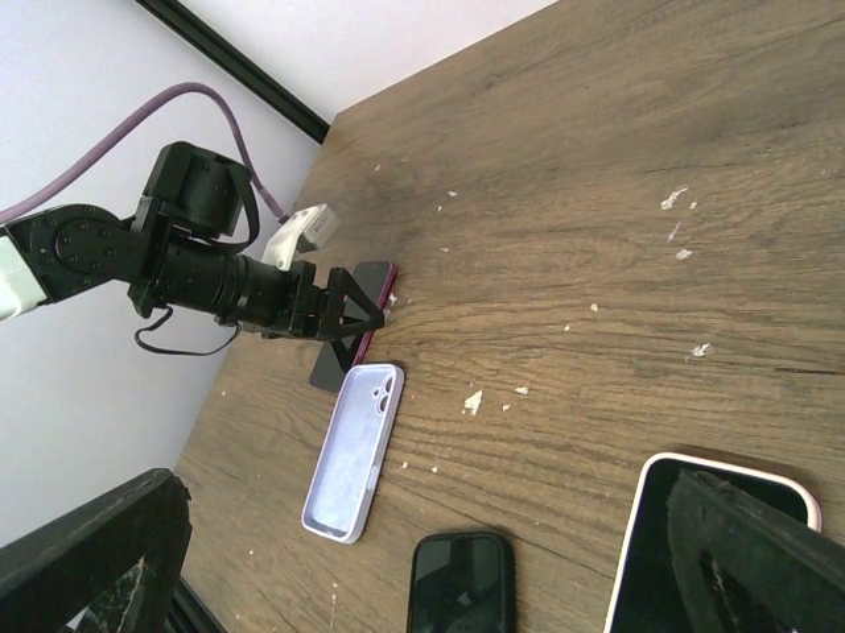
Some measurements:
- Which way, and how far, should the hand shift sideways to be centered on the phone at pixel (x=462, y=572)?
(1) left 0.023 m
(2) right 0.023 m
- (2) right 0.023 m
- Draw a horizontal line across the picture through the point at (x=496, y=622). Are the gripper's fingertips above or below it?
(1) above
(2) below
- (1) above
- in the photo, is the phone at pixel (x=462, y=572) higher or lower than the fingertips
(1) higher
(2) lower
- (2) lower
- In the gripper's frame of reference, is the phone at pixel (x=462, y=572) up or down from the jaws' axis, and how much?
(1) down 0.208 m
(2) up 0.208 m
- (1) down 0.208 m
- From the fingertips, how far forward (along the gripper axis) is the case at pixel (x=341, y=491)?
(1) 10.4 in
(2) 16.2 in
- (1) 10.4 in
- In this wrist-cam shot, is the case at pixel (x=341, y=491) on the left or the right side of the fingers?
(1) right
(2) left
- (2) left
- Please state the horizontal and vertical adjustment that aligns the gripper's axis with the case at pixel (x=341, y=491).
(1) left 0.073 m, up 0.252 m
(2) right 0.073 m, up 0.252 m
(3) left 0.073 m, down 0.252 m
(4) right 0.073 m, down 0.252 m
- (3) left 0.073 m, down 0.252 m
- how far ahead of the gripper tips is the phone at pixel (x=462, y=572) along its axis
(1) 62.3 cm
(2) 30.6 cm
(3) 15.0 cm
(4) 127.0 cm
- (3) 15.0 cm
